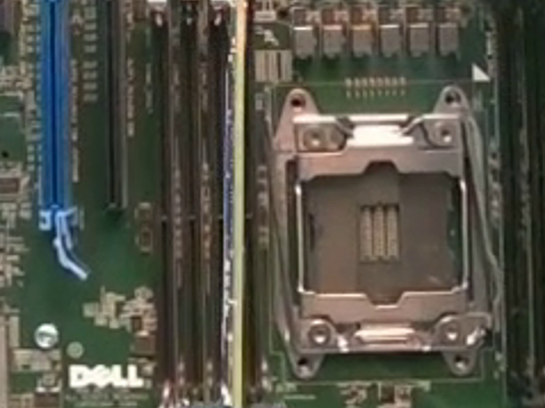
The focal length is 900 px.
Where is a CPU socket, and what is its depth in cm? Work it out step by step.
Position in the image: (379, 222)
Endpoints: (381, 116), (385, 353)
Size in pixels = √((385 - 381)² + (353 - 116)²) = 237 px
True size ≈ 8.4 cm
Distance = focal length × true size / size in pixels = 900 × 8.4 / 237 = 31.9 cm
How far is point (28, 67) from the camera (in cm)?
33.0
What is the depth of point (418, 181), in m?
0.322
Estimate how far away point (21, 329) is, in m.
0.325
